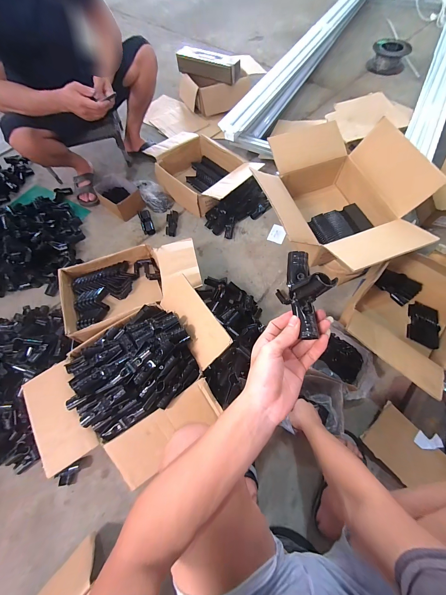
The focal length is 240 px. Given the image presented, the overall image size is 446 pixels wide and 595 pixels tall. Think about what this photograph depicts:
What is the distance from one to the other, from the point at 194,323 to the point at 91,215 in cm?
84.8

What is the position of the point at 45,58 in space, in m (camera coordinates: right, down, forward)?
(-0.674, -0.904, 0.927)

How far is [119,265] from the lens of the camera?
0.965m

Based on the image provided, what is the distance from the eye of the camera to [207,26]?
2001mm

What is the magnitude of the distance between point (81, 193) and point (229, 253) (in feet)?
2.581

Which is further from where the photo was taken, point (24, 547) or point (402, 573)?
point (24, 547)

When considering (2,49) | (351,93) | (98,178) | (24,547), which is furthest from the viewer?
(351,93)

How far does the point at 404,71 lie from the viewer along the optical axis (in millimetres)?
1537

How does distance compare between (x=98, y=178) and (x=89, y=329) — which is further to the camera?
(x=98, y=178)

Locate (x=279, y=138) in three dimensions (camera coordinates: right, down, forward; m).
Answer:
(0.188, -0.526, 0.813)

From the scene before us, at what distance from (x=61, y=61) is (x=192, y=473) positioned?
1.460m

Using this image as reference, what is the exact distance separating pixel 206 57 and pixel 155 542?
6.404 ft

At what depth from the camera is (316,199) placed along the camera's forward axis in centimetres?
94.7

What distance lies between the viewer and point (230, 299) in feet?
3.004

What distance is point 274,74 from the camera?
1247 millimetres

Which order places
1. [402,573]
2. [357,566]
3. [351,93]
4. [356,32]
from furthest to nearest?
1. [356,32]
2. [351,93]
3. [357,566]
4. [402,573]

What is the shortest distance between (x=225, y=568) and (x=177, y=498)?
17.6 cm

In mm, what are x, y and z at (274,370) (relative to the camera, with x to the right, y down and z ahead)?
(63, 90, 300)

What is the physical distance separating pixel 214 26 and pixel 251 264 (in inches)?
90.16

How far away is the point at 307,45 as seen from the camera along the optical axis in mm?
1355

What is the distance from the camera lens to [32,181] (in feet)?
4.298

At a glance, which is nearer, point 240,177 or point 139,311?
point 139,311

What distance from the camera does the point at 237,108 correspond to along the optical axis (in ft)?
3.741
